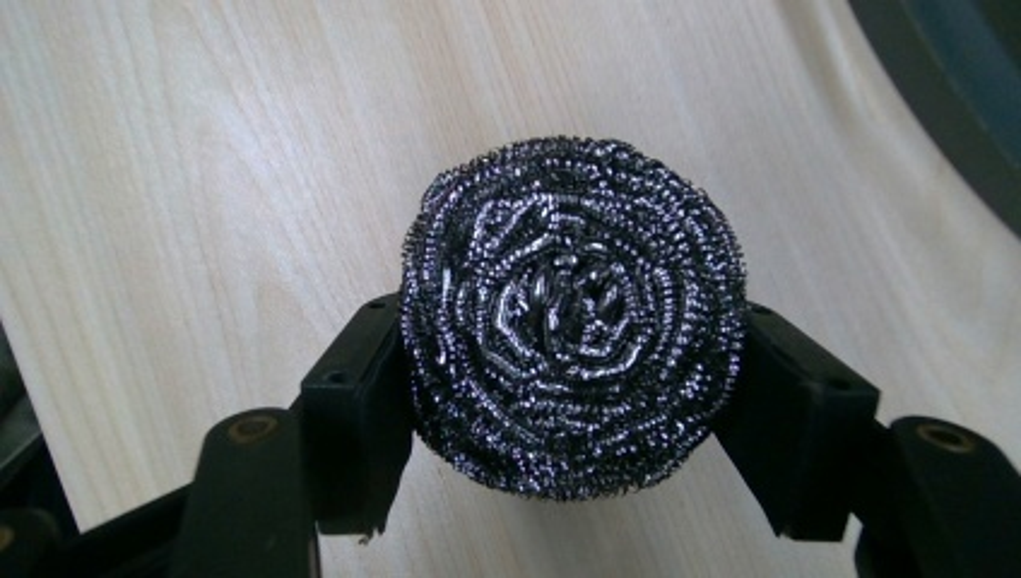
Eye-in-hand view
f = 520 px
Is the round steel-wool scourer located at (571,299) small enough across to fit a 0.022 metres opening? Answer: nope
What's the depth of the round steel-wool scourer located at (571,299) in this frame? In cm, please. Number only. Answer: 6.7
